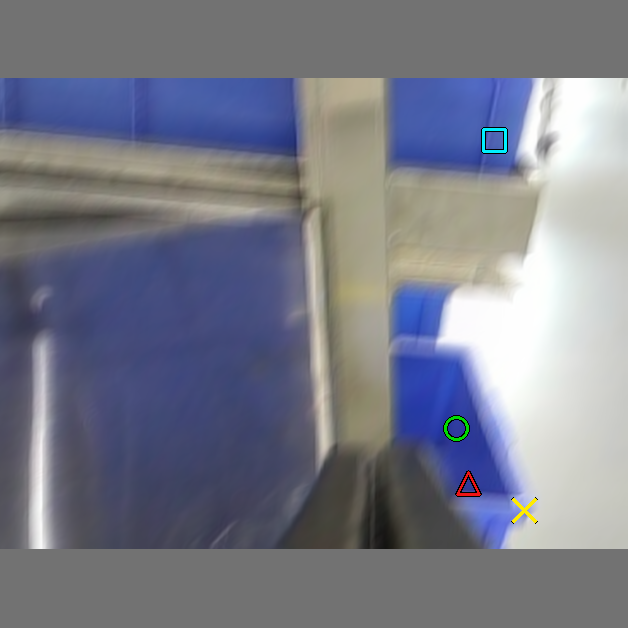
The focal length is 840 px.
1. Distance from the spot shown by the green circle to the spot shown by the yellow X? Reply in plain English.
I'd say 26.2 cm.
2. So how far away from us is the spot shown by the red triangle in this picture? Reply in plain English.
Estimated at 111.1 cm.
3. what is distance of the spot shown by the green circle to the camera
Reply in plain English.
119.9 cm.
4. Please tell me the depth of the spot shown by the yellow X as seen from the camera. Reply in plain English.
Close to 94.5 cm.
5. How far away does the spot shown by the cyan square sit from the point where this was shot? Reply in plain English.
It's 70.6 cm away.
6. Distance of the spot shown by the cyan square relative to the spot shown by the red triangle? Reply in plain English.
About 55.2 cm.
